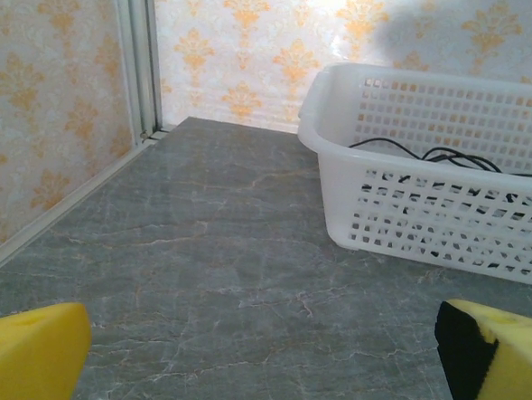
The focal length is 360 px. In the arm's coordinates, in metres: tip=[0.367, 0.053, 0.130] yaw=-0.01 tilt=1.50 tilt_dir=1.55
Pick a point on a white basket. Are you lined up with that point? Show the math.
White basket: at (452, 215)
Spot straight below the gripper: below the picture
Gap right in the picture ~ 0.143 m
Gap up in the picture ~ 0.145 m
Picture right, in the arm's axes = (cos(yaw), sin(yaw)) = (cos(-0.01), sin(-0.01)) = (1.000, -0.010)
Picture up, in the arm's axes = (-sin(yaw), cos(yaw)) = (0.010, 1.000)
Move = gap right * picture right + gap up * picture up = 0.143 * (1.000, -0.010) + 0.145 * (0.010, 1.000) = (0.144, 0.144) m
New position = tip + move = (0.367, 0.053) + (0.144, 0.144) = (0.511, 0.197) m
Length of the move = sqrt(0.144**2 + 0.144**2) = 0.204 m
Lined up (within 0.02 m)? 0.204 >= 0.02, so no
